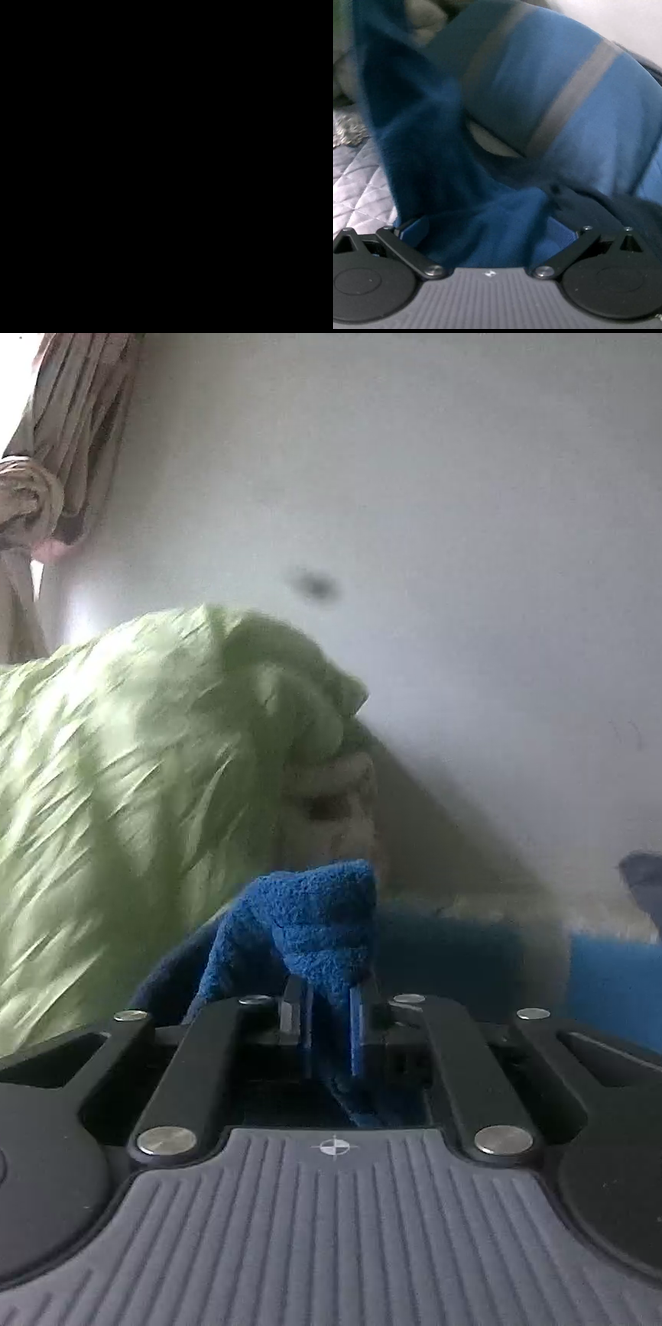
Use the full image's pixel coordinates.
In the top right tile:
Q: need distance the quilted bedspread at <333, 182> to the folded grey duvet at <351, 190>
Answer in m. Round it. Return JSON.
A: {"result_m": 0.03}
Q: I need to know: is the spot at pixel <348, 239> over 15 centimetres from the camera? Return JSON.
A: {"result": false}
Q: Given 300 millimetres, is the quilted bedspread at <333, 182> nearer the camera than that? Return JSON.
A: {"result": true}
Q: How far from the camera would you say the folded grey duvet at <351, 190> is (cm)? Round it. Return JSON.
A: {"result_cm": 16}
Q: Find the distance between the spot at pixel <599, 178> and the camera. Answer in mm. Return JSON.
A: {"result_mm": 280}
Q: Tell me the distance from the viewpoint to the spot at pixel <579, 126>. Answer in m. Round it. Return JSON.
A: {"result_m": 0.29}
